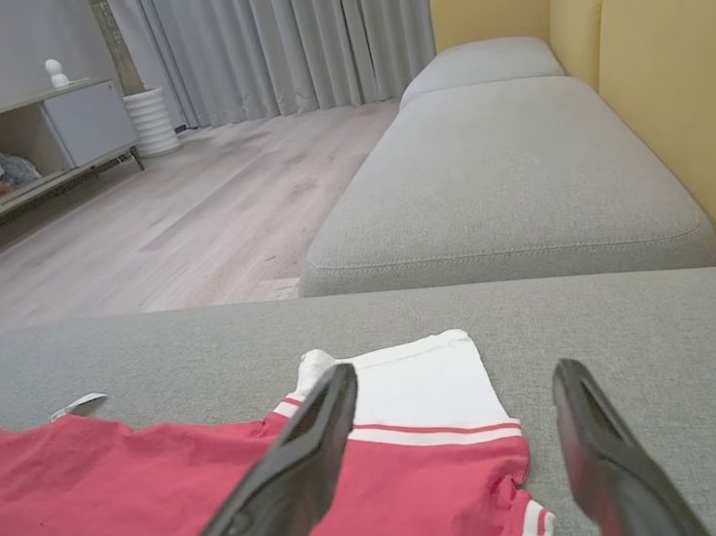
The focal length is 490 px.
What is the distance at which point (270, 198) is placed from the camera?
2178 mm

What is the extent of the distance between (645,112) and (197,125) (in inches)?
149.69

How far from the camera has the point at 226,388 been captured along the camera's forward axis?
0.39m

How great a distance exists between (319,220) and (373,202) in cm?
107.2

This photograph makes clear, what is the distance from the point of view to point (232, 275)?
155.6 centimetres

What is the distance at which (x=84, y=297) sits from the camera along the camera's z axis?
5.482ft

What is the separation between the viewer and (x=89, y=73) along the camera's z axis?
3.31 meters

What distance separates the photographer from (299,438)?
0.285 ft

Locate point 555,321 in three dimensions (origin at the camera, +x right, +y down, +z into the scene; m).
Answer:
(0.156, 0.041, 0.366)

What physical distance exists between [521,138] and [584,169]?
203mm

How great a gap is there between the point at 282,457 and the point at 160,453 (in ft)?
0.96

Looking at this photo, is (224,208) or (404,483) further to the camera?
(224,208)

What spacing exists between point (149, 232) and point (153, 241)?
144 millimetres

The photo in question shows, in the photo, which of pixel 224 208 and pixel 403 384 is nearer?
pixel 403 384

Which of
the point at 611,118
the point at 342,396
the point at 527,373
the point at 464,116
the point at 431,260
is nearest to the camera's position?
the point at 342,396

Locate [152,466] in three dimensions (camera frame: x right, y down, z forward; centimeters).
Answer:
(-13.3, 13.0, 32.7)

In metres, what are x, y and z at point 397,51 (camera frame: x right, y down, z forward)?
(0.290, -1.494, 3.610)

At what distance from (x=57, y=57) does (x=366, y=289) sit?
317.1 centimetres

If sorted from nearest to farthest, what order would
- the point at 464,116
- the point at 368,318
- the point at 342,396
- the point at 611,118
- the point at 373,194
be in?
the point at 342,396 → the point at 368,318 → the point at 373,194 → the point at 611,118 → the point at 464,116

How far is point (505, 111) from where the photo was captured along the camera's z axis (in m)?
1.08

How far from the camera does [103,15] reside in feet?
10.70

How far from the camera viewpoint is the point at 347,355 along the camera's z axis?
388mm

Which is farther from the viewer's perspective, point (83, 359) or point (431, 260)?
point (431, 260)
